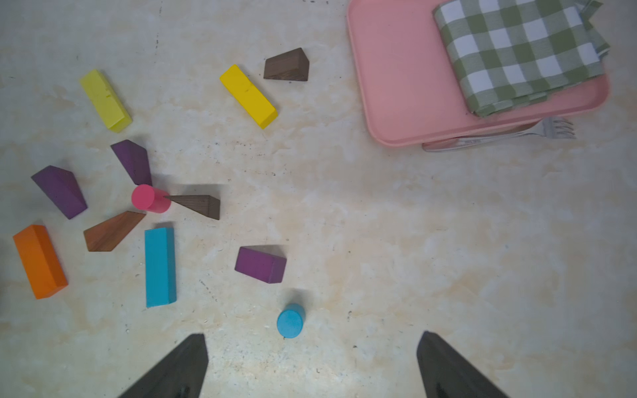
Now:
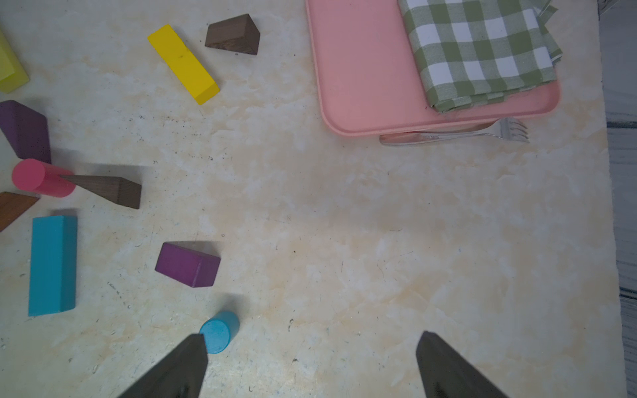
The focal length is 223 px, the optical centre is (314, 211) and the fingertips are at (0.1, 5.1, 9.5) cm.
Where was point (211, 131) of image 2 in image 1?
[273, 151]
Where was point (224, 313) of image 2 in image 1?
[292, 305]
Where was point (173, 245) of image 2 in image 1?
[248, 249]
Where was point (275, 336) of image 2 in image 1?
[336, 325]
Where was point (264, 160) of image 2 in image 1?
[318, 173]
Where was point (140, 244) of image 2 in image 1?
[221, 249]
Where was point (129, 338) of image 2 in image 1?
[218, 326]
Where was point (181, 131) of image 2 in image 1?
[248, 152]
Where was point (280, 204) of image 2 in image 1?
[334, 210]
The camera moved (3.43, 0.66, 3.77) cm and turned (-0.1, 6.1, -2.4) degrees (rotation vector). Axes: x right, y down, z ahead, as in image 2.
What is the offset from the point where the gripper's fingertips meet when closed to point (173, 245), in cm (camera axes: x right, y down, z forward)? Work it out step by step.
Same point in image 1: (248, 249)
Lens distortion: small
Corrected for the turn = (248, 249) rotated by (0.1, -6.1, 2.4) degrees = (220, 247)
Parallax in x = 220 − 173 = 47 px
Pixels from centre = 220 − 314 = -94 px
Depth = (focal length × move right − pixels from centre × move ahead) ÷ parallax = (223 × 3.43 − (-94) × 3.77) ÷ 47 = (764.89 − (-354.38)) ÷ 47 = 1119.27 ÷ 47 = 23.8 cm
Right of the camera ≈ -15.0 cm
Down from the camera ≈ 3.4 cm
Offset = (right, down, depth) − fingertips = (-15.0, 3.4, 23.8) − (0.1, 5.1, 9.5) = (-15.1, -1.7, 14.3) cm
Would closing now pinch that exact spot? no
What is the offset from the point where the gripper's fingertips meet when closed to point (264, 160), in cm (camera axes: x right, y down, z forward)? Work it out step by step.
Same point in image 1: (318, 173)
Lens distortion: small
Corrected for the turn = (318, 173) rotated by (0.1, -6.1, 2.4) degrees = (296, 172)
Parallax in x = 296 − 264 = 32 px
Pixels from centre = 296 − 314 = -18 px
Depth = (focal length × move right − pixels from centre × move ahead) ÷ parallax = (223 × 3.43 − (-18) × 3.77) ÷ 32 = (764.89 − (-67.86)) ÷ 32 = 832.75 ÷ 32 = 26.0 cm
Right of the camera ≈ -5.8 cm
Down from the camera ≈ -5.5 cm
Offset = (right, down, depth) − fingertips = (-5.8, -5.5, 26.0) − (0.1, 5.1, 9.5) = (-5.9, -10.6, 16.5) cm
Would closing now pinch that exact spot? no
